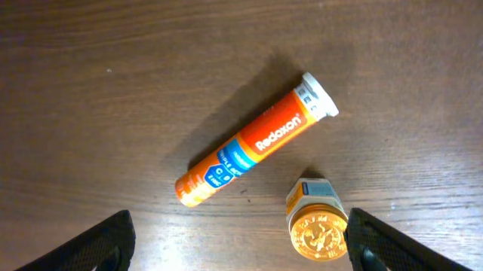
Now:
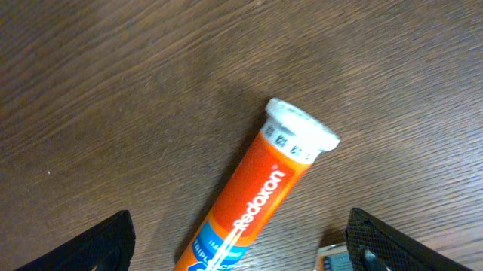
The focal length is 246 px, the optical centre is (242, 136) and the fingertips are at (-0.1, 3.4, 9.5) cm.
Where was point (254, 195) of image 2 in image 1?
[277, 128]
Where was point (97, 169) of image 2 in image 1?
[152, 81]
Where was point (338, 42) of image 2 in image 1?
[359, 51]
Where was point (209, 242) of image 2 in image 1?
[233, 151]
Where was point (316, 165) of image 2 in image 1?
[315, 126]
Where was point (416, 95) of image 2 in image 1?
[390, 101]
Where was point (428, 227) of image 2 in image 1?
[364, 185]
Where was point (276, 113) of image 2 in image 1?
[309, 81]
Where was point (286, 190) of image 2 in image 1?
[296, 132]
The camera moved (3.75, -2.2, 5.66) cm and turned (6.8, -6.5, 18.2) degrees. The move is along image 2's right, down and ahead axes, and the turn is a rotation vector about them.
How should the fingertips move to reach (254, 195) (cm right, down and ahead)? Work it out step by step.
In image 1: (277, 128)
Lens distortion: small
With the camera's turn undone = (277, 128) rotated by (-6.8, 6.5, -18.2) degrees = (306, 142)
Parallax in y = 142 - 195 = -53 px
Pixels from centre = 142 - 136 = 6 px
Depth = (focal length * move down - pixels from centre * move ahead) / parallax = (246 * (-2.2) - 6 * 5.66) / (-53) = (-541.2 - 33.96) / (-53) = -575.16 / (-53) = 10.9 cm
Right of the camera = (x - centre x) * depth / focal length = (254 - 242) * 10.9 / 246 = 0.5 cm
Down from the camera = (y - centre y) * depth / focal length = (195 - 136) * 10.9 / 246 = 2.6 cm
From the fingertips = (right, down, depth) - fingertips = (0.5, 2.6, 10.9) - (-0.1, 3.4, 9.5) = (0.6, -0.8, 1.4) cm
If I closed now, would that point be between the fingertips? maybe
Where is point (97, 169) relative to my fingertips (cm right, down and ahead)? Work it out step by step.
In image 1: (152, 81)
Lens distortion: small
With the camera's turn undone = (152, 81) rotated by (-6.8, 6.5, -18.2) degrees = (176, 137)
Parallax in x = 176 - 97 = 79 px
Pixels from centre = 176 - 242 = -66 px
Depth = (focal length * move right - pixels from centre * move ahead) / parallax = (246 * 3.75 - (-66) * 5.66) / 79 = (922.5 - (-373.56)) / 79 = 1296.06 / 79 = 16.4 cm
Right of the camera = (x - centre x) * depth / focal length = (97 - 242) * 16.4 / 246 = -9.7 cm
Down from the camera = (y - centre y) * depth / focal length = (169 - 136) * 16.4 / 246 = 2.2 cm
From the fingertips = (right, down, depth) - fingertips = (-9.7, 2.2, 16.4) - (-0.1, 3.4, 9.5) = (-9.6, -1.2, 6.9) cm
If I closed now, would that point be between the fingertips? no
